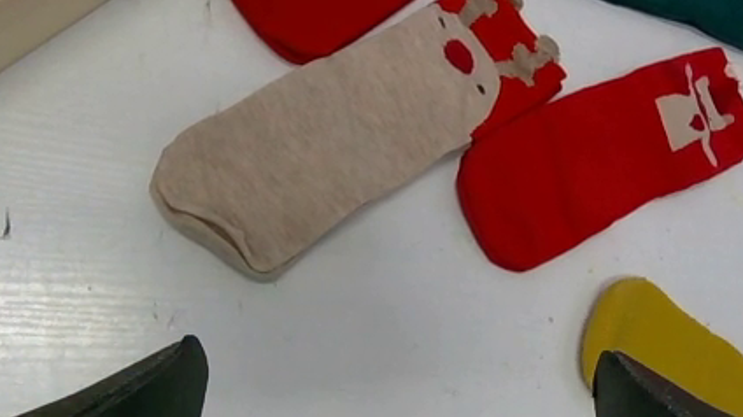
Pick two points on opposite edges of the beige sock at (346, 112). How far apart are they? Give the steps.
Actual size ≈ 7.6 cm
Opposite edges: (313, 64), (398, 187)
Size in the image = √((398 − 313)² + (187 − 64)²) = 150 px
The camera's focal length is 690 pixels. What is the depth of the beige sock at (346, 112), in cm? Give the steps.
Distance from the camera = focal length × actual size ÷ size in the image = 690 × 7.6 ÷ 150 = 35.0 cm
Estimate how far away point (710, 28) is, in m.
0.49
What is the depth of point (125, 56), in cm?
32.6
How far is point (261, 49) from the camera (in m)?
0.35
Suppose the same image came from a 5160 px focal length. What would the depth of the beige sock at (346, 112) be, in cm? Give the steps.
Distance from the camera = focal length × actual size ÷ size in the image = 5160 × 7.6 ÷ 150 = 261.4 cm
